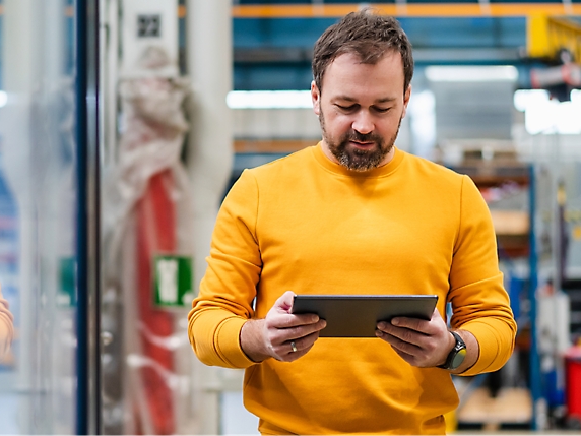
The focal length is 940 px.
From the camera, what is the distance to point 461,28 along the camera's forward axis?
48.2 ft

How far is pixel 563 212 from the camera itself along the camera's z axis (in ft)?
37.9

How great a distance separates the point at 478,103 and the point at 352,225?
26.5ft

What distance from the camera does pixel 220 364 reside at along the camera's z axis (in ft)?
5.98

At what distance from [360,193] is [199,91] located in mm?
2408

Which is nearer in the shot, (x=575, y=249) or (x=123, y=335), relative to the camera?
(x=123, y=335)

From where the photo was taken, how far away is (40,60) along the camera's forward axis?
2.76 m

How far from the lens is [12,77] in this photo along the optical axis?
2377 mm

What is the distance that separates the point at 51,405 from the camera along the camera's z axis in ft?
9.68

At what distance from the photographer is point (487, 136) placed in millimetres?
9593

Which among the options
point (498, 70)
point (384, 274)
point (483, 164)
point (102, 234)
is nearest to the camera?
point (384, 274)

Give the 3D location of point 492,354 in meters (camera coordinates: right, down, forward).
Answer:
(0.38, 0.26, 1.83)

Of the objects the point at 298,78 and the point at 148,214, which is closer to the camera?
the point at 148,214

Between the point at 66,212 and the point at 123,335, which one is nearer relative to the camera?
the point at 66,212

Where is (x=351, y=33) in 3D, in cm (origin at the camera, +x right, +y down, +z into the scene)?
(12, -36, 184)

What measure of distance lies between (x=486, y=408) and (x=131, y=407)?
5.87 meters

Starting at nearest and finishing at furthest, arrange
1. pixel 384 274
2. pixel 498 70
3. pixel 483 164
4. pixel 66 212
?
pixel 384 274 < pixel 66 212 < pixel 483 164 < pixel 498 70

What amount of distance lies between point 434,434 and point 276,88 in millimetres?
14462

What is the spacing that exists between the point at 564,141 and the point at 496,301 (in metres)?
14.0

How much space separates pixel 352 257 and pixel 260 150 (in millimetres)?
14399

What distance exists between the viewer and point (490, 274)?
6.33ft

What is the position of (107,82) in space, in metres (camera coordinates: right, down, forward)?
(-0.80, -0.59, 4.08)

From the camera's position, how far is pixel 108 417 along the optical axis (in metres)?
4.17
